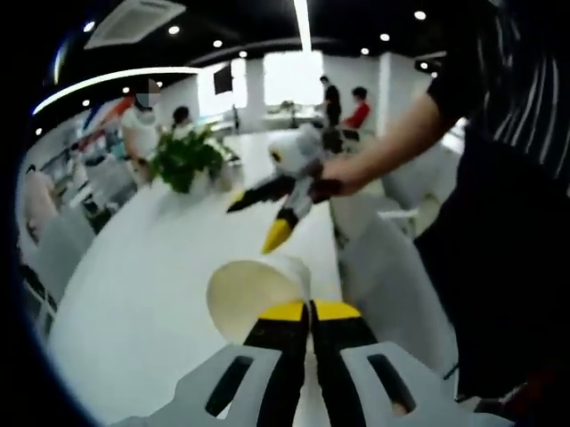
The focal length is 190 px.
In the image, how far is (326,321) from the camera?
8.4 cm

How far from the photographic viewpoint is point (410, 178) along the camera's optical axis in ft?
4.014

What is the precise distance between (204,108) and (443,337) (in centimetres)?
592.5

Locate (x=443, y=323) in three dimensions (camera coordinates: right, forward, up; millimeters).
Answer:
(197, 182, -147)

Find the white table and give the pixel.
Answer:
[151,294]

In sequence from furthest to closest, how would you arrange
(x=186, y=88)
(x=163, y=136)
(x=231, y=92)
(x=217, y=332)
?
(x=186, y=88), (x=231, y=92), (x=163, y=136), (x=217, y=332)

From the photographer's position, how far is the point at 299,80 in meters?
4.010

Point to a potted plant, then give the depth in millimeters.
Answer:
(188, 160), 593 millimeters

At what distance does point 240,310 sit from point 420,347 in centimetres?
25.5

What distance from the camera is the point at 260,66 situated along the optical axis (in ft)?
12.158

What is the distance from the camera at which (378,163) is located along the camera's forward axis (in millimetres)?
297

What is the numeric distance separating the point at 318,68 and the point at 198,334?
550.2 cm

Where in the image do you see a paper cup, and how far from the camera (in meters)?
(253, 298), 0.104 meters

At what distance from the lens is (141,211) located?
685 mm

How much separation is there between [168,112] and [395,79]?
21.039 ft

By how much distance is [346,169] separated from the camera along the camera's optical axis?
30.6 cm

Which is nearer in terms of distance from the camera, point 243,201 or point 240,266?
point 240,266

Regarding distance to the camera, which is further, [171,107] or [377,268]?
[171,107]

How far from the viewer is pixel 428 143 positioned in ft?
0.864

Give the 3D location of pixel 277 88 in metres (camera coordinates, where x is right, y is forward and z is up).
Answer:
(-0.706, 4.108, 3.433)
